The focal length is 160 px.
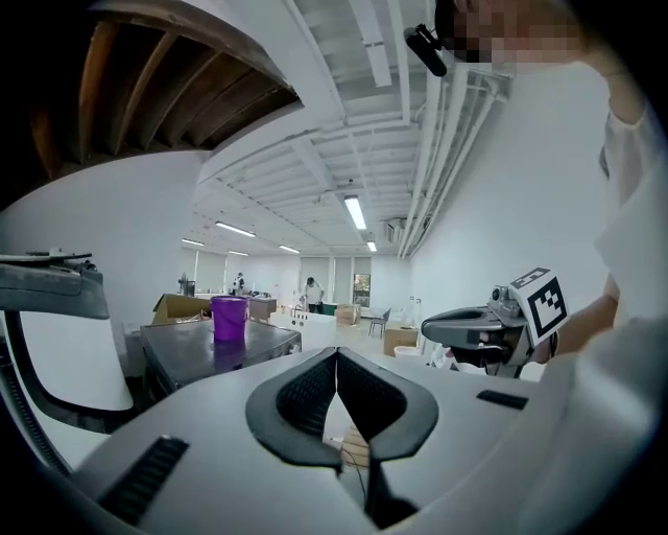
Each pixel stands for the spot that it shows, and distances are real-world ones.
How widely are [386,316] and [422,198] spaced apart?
2880 millimetres

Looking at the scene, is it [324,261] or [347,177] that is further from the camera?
[324,261]

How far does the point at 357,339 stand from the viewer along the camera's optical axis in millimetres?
3754

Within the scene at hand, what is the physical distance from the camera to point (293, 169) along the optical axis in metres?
1.968

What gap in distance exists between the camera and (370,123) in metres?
0.932

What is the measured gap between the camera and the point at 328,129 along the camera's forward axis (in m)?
1.062

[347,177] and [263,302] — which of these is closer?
[347,177]

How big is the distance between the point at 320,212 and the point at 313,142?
1851 millimetres

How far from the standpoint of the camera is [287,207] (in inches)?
123.27

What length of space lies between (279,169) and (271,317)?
10.455 ft

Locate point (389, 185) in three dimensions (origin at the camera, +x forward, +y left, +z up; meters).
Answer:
(2.154, -0.853, 1.256)

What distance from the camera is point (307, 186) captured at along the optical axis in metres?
2.378

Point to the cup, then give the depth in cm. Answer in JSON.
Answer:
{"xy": [228, 318], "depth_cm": 55.7}

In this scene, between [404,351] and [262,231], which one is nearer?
[404,351]

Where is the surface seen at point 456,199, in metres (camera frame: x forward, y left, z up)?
(1.562, -1.524, 0.856)

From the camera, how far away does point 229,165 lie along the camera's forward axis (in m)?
1.463

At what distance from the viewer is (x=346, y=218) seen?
3.106 m

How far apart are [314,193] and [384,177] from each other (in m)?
1.101
